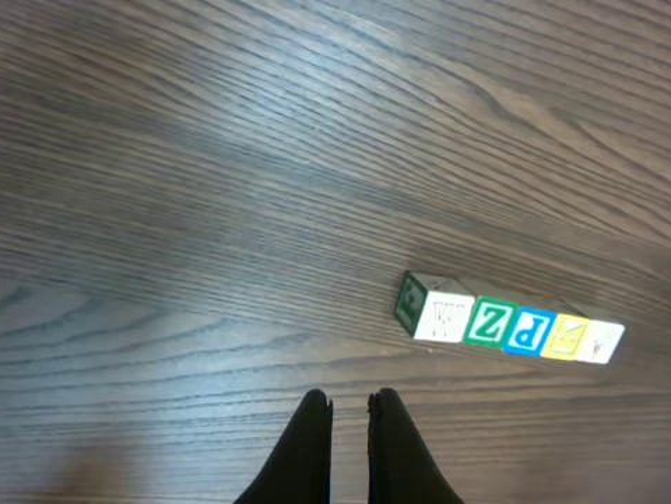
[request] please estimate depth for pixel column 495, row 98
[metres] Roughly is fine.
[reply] 0.25 metres
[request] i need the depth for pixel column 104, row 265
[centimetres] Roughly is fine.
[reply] 22 centimetres
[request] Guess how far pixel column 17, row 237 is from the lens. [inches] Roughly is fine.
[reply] 8 inches
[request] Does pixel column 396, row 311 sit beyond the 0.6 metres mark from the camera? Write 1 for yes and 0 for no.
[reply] 0
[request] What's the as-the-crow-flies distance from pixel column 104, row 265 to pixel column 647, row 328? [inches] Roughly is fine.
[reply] 15 inches
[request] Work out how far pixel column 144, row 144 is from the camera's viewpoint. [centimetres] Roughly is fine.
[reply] 21 centimetres
